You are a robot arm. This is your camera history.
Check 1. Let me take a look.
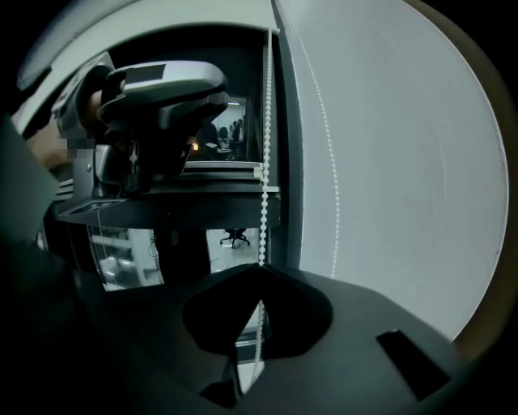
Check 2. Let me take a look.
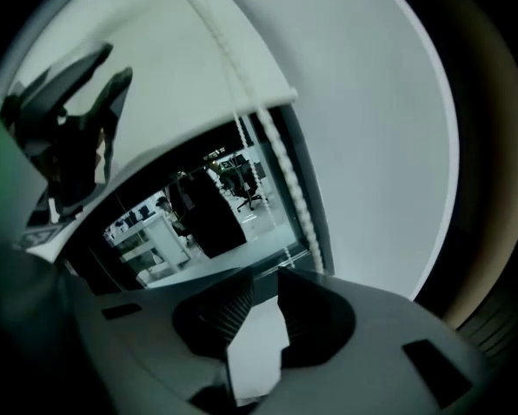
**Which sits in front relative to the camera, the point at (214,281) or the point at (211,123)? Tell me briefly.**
The point at (214,281) sits closer.

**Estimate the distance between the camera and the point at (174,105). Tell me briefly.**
Approximately 139 millimeters.

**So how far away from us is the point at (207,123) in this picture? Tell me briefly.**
Close to 153 millimeters.

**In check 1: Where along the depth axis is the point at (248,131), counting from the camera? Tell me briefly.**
Approximately 233 millimeters.

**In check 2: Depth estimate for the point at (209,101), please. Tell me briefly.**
149 millimeters.

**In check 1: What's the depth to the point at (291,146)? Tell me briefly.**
212 millimeters or so.

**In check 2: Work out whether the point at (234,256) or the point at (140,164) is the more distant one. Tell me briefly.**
Looks like the point at (234,256).

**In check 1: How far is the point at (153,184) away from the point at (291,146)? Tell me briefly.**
Looks like 276 millimeters.

